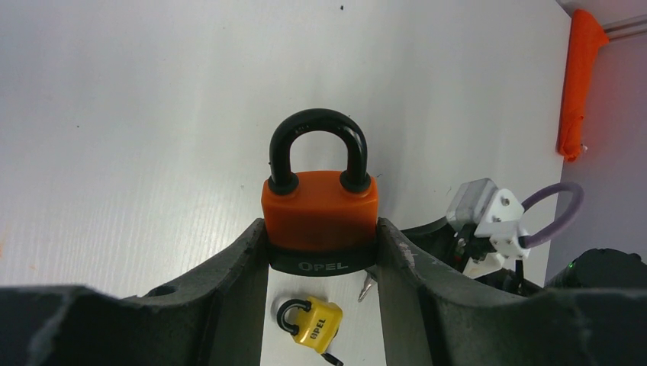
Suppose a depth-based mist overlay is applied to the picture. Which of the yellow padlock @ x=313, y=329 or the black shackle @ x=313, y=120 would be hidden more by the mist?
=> the yellow padlock
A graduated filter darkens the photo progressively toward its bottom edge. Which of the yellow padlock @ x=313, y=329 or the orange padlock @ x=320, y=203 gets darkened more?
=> the yellow padlock
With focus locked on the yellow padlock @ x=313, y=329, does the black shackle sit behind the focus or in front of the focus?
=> in front of the focus
